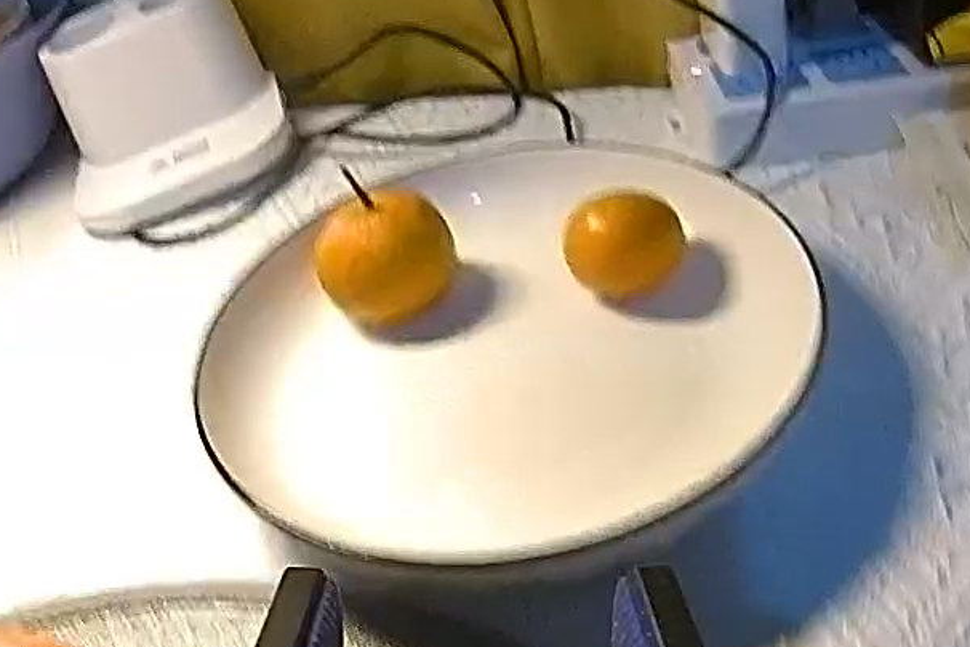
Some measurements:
the smaller orange @ column 628, row 237 width across ... 35 mm
lens-to-white plate @ column 530, row 418 distance ... 272 mm
